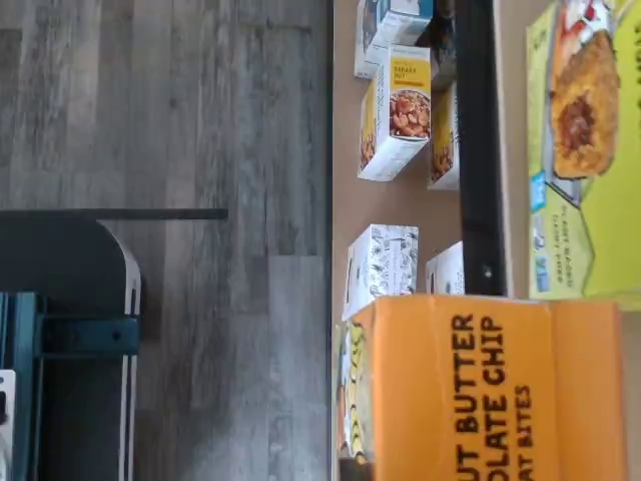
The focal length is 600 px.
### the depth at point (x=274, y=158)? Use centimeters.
106.2 cm

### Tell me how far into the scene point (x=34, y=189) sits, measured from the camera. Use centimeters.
100.2 cm

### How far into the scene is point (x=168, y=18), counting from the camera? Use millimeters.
1088 mm

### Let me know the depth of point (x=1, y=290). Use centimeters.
65.6 cm

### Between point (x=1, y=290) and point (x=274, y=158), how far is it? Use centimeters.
52.2 cm

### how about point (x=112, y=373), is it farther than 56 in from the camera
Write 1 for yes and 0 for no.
0

